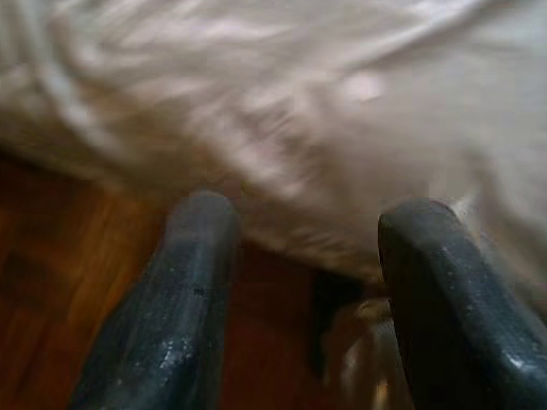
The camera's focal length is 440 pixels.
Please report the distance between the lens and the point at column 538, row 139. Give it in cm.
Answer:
About 25.8 cm from the camera.
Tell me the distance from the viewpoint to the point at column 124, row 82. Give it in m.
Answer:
It's 0.275 m away.
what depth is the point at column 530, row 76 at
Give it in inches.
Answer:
Close to 10.3 in.
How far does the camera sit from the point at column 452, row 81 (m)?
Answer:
About 0.261 m from the camera.
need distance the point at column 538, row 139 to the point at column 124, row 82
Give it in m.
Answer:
Estimated: 0.261 m.
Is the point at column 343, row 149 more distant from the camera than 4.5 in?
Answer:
yes
